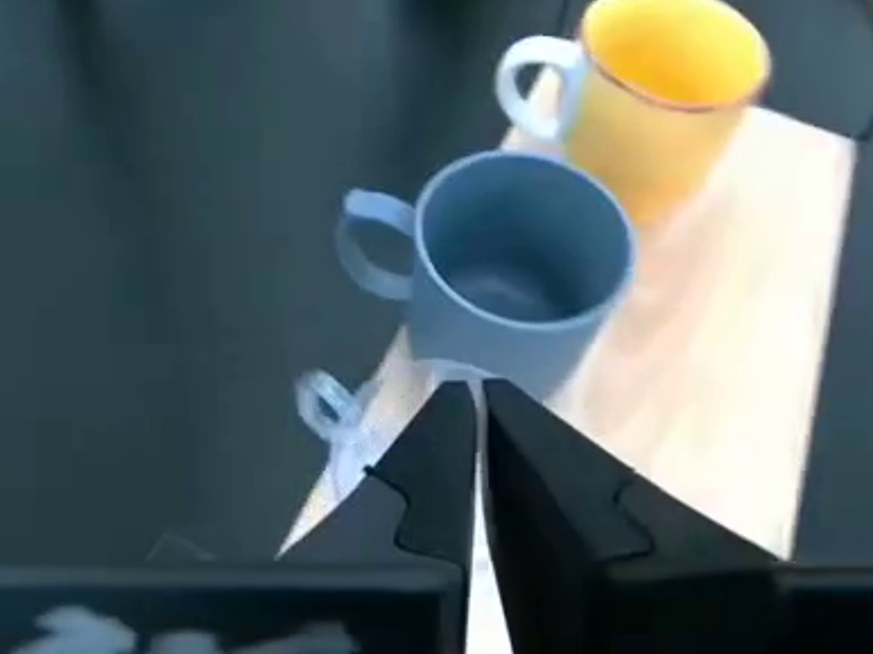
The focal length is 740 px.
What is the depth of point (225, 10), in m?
0.531
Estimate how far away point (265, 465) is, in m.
0.361
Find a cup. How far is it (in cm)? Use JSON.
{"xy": [661, 69], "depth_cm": 35.6}
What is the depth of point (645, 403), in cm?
34.3
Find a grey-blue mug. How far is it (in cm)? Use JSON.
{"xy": [512, 284], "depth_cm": 36.4}
